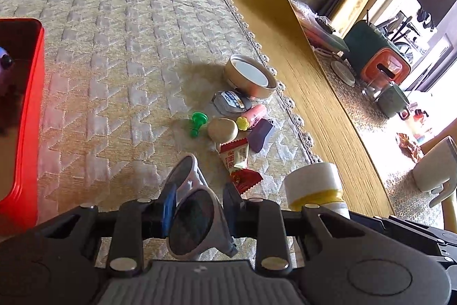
Measuring x from the photo's centre, increasing to the right, is the bottle near (312, 183)'s horizontal error negative or positive?
A: negative
B: positive
B

If a person described the beige stone as being to the left of the bottle near (312, 183) here, did they get it right?
A: yes
B: no
A

